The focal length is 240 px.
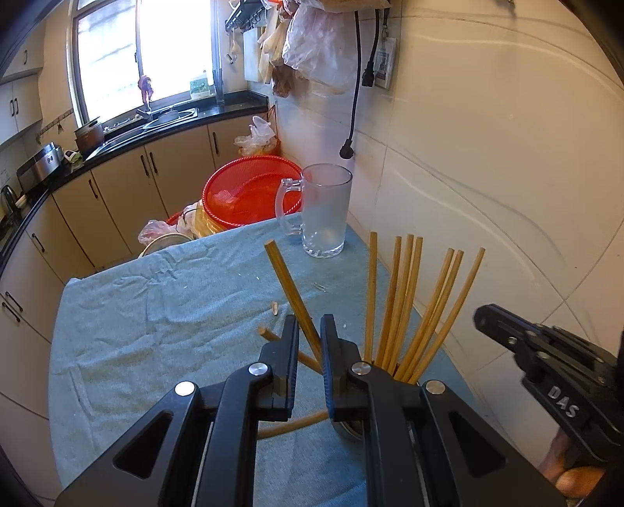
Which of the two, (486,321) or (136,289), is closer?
(486,321)

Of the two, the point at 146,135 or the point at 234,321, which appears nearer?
the point at 234,321

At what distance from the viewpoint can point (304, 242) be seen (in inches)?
17.18

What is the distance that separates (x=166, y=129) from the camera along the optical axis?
937 mm

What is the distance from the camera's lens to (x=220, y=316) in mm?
343

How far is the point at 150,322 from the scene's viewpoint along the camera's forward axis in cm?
32.3

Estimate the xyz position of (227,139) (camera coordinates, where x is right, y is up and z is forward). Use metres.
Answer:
(-0.450, 0.659, 1.132)

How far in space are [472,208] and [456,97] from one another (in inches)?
7.19

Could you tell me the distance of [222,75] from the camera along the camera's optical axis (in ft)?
3.947

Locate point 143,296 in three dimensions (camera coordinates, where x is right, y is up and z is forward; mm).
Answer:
(-302, -66, 356)

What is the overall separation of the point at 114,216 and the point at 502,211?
1695 mm

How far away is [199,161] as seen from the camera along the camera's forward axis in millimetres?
1146

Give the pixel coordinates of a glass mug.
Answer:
(326,211)

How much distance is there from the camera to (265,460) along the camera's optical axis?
0.207 m

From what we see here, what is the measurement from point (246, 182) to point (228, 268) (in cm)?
53.1

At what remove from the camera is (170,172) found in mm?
1106

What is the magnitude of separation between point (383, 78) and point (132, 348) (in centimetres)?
66.8

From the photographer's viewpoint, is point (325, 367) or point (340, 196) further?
point (340, 196)
